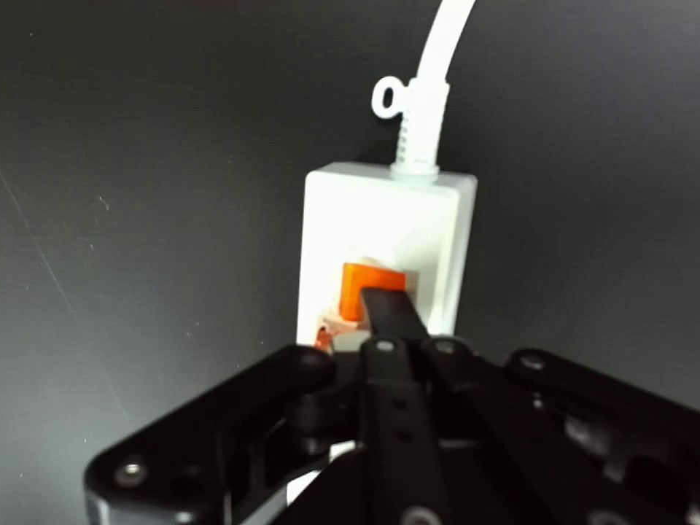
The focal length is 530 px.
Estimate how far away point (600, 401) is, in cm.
10.7
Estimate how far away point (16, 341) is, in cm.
33.4
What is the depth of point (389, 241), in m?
0.164
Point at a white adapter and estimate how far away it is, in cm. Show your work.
Position in the image: (389, 219)
Edges: (302, 251), (464, 262)
Apparent size = √((464 − 302)² + (262 − 251)²) = 162 px
Real size ≈ 5.2 cm
Depth = focal length × real size ÷ apparent size = 530 × 5.2 ÷ 162 = 17.0 cm
